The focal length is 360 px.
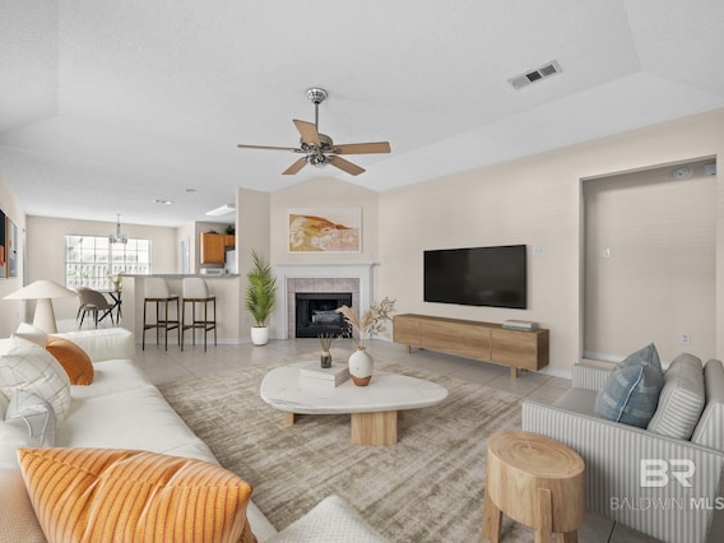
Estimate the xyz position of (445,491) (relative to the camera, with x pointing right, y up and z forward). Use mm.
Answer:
(447, -1181, 1930)

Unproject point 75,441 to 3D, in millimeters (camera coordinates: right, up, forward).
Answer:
(-1282, -761, 1594)

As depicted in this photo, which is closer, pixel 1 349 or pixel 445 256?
pixel 1 349

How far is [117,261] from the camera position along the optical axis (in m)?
9.76

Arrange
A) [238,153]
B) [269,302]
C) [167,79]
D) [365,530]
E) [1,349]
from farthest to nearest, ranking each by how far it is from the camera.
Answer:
1. [269,302]
2. [238,153]
3. [167,79]
4. [1,349]
5. [365,530]

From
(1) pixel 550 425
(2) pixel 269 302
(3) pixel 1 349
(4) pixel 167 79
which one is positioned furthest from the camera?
(2) pixel 269 302

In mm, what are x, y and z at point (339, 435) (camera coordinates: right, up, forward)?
(-160, -1155, 2529)

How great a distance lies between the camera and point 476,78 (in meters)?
2.90

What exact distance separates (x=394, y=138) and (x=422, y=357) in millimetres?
2833

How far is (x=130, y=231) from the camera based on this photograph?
32.5 ft

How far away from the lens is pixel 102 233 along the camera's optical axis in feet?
31.1

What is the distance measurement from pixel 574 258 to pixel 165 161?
203 inches

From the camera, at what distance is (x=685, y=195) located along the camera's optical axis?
3596 millimetres

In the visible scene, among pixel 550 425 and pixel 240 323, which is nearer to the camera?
pixel 550 425

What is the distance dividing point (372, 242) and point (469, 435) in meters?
3.87

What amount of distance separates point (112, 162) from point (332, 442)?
4637mm

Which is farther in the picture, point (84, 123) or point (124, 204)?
point (124, 204)

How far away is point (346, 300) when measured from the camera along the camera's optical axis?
242 inches

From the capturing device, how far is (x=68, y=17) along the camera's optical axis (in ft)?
6.89

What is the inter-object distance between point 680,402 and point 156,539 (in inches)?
72.6

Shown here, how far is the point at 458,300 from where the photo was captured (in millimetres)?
4882

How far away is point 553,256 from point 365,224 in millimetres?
2927

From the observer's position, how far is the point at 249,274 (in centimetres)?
581
